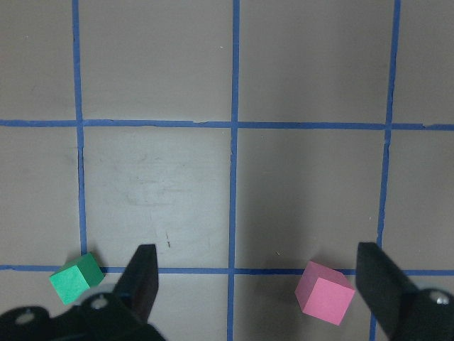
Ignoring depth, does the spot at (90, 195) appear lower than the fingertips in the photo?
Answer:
No.
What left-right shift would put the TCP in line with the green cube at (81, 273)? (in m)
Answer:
Compared with the fingertips, the green cube at (81, 273) sits off to the side by 0.239 m left.
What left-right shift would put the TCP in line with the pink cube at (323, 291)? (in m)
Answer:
Compared with the fingertips, the pink cube at (323, 291) sits off to the side by 0.113 m right.
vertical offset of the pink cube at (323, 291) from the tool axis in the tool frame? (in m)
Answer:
Seen from the wrist camera, the pink cube at (323, 291) sits off the gripper axis vertically, at 0.200 m down.
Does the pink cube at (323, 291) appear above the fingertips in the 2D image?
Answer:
No.
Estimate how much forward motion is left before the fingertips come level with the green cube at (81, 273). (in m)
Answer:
To be level with the green cube at (81, 273), the gripper must still advance 0.288 m.
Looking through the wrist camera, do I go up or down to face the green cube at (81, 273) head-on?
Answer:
In the wrist camera frame, the gripper points at the green cube at (81, 273) by going down.
